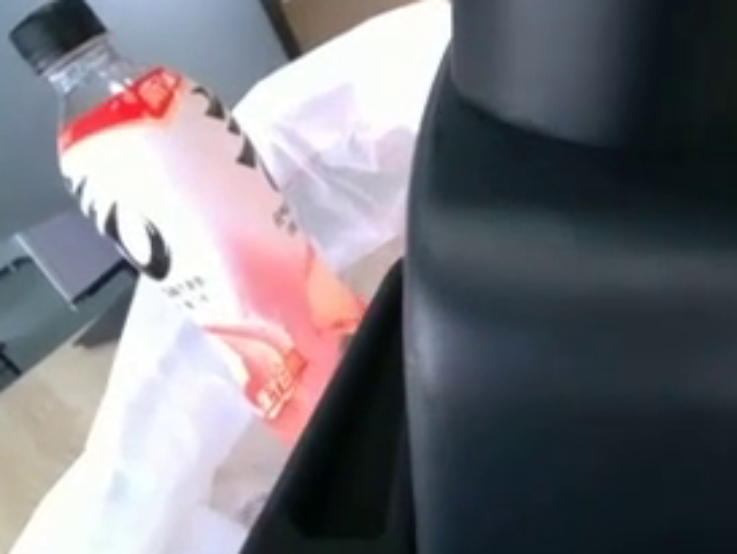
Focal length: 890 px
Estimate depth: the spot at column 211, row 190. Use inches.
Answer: 13.4 inches.
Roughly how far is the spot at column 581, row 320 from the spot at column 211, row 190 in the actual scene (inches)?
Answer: 11.6 inches.
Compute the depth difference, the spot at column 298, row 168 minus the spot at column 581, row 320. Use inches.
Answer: 14.9 inches.
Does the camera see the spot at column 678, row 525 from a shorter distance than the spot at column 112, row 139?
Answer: Yep.
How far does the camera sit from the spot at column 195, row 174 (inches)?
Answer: 13.3 inches.
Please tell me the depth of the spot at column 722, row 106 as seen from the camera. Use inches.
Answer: 2.3 inches.
